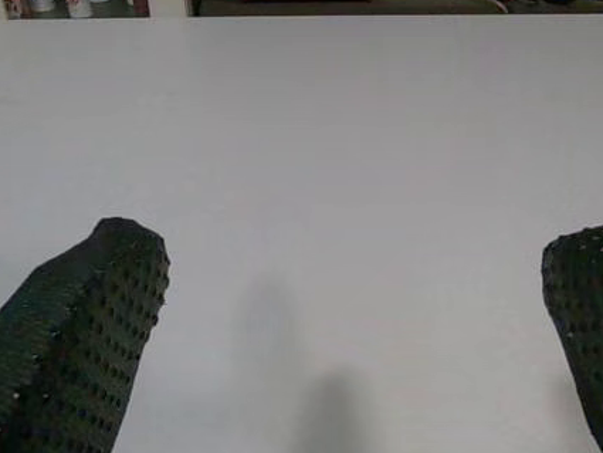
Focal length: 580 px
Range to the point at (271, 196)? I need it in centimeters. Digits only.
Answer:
29.5
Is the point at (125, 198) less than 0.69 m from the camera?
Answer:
Yep.
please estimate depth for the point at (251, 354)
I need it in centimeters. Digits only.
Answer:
21.0
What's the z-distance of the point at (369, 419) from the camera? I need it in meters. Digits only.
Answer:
0.187
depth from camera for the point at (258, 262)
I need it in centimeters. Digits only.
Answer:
25.3
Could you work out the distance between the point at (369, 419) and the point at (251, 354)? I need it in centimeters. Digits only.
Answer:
4.9
